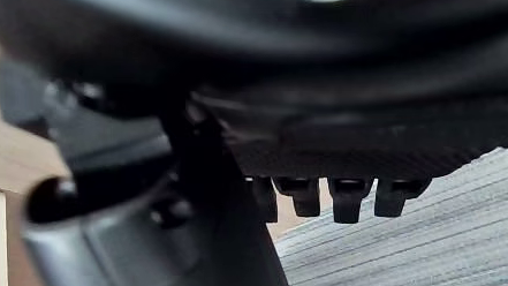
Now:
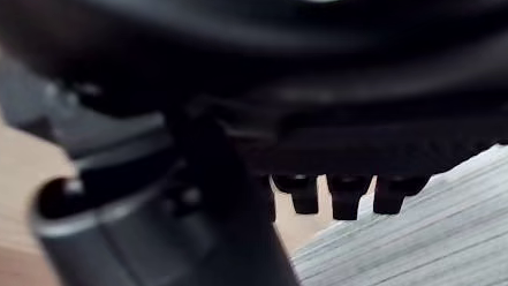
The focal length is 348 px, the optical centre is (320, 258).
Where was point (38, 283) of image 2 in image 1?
hidden
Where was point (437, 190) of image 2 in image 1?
hidden
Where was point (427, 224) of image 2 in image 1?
[451, 196]
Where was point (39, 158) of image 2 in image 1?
hidden
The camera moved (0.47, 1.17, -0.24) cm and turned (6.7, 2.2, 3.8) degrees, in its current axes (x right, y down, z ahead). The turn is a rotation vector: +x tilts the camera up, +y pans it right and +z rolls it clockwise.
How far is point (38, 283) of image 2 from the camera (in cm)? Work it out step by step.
Match in image 1: hidden, so can't triangulate
Depth by eye ≈ 42.8 cm
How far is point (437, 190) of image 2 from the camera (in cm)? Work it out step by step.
Match in image 1: hidden, so can't triangulate
Depth by eye ≈ 62.3 cm
